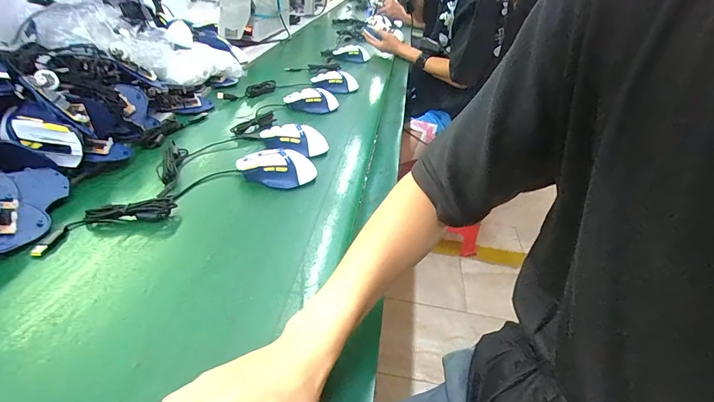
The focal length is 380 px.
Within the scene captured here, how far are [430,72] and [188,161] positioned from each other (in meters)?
0.853

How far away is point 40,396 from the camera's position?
0.302 metres

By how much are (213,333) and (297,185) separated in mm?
261

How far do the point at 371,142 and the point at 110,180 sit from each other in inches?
17.91

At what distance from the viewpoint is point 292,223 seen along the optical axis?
0.517 metres

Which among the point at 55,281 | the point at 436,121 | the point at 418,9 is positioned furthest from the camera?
the point at 418,9

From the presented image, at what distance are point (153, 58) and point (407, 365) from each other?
105.2 centimetres

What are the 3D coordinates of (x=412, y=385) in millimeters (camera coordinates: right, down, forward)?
(166, 550, 1123)

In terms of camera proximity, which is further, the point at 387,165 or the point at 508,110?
the point at 387,165

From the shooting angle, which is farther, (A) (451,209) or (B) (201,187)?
(B) (201,187)

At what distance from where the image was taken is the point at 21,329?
34.3 centimetres

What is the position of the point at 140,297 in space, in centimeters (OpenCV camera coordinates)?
(-22.3, 10.0, 38.8)

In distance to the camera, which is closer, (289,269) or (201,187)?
(289,269)

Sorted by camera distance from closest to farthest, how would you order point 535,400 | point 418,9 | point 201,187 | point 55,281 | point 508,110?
point 508,110
point 535,400
point 55,281
point 201,187
point 418,9

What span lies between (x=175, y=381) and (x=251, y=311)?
0.092 metres

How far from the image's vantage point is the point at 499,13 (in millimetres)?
1058

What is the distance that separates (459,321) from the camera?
1.330 metres

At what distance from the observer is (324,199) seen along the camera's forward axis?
571mm

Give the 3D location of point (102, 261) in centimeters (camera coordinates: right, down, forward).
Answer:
(-28.3, 6.7, 41.9)

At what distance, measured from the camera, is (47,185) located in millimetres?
479

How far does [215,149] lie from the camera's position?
0.644 meters

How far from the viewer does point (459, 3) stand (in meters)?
1.065

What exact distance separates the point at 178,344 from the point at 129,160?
1.139ft
